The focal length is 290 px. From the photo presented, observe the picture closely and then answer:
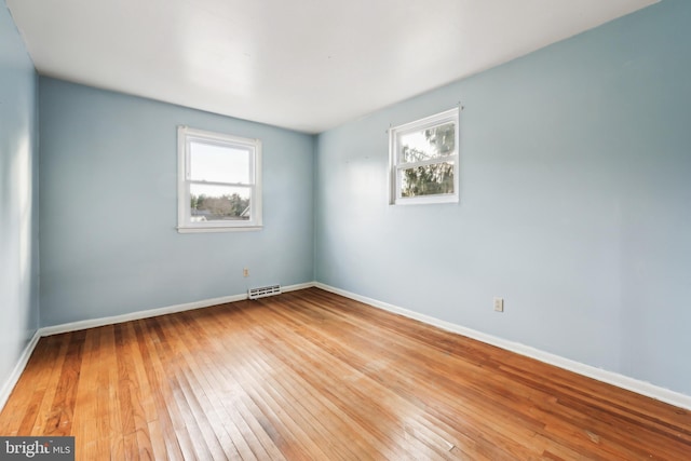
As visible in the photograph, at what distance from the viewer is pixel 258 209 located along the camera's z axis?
14.3 ft

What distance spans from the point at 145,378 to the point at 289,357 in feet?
3.43

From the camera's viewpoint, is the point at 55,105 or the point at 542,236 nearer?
the point at 542,236

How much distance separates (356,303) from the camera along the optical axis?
403 cm

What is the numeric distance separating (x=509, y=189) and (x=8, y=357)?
3947 millimetres

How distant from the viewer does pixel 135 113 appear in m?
3.35

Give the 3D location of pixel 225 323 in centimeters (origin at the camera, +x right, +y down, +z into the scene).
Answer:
(-134, 104, 327)

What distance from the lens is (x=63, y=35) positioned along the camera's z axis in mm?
2260

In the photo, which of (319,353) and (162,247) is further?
(162,247)

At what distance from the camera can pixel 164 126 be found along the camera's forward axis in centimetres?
354

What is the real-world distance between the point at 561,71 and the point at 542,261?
1516 mm

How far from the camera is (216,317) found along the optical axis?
3445mm

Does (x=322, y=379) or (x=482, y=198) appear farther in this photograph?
(x=482, y=198)

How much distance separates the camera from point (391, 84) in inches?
121

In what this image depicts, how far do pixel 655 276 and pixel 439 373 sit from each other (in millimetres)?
1567

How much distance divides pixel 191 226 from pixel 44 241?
133 cm

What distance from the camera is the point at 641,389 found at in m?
1.97

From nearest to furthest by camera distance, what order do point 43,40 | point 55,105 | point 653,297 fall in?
point 653,297 < point 43,40 < point 55,105

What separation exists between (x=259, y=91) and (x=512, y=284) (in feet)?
10.6

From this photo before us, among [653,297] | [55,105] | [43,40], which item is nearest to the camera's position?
[653,297]

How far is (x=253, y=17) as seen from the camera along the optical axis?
6.77ft

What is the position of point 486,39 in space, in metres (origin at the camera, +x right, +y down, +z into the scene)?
(1.10, -1.50, 2.29)

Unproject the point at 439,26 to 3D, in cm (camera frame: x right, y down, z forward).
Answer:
(69, -150, 215)
